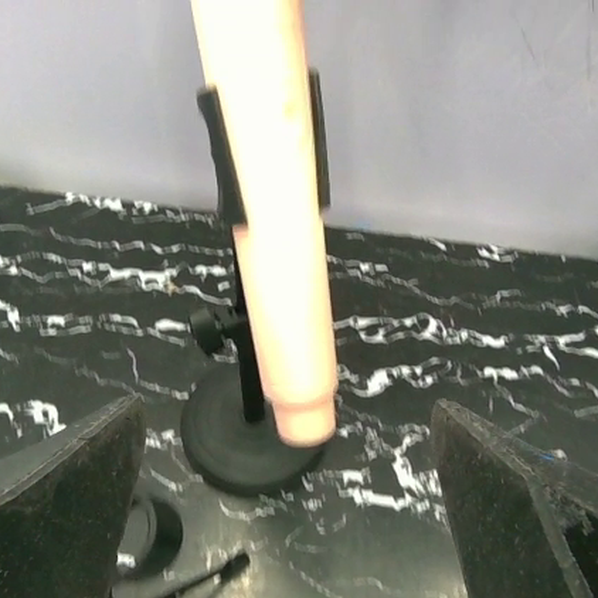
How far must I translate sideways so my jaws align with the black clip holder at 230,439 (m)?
From here, 0.046 m left.
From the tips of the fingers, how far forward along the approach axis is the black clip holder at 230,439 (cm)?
Around 13.0 cm forward.
